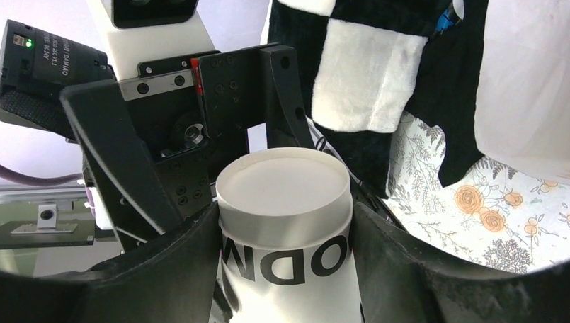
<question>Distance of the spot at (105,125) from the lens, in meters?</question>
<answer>0.133 m, roughly.</answer>
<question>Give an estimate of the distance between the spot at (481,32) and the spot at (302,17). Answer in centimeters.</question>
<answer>The distance is about 22.6 cm.</answer>
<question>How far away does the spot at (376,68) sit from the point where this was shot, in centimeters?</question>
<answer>Depth: 42.7 cm.</answer>
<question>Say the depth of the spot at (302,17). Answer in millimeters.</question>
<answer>Close to 437 mm.</answer>
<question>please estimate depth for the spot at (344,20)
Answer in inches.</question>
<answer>Looks like 15.8 in.</answer>
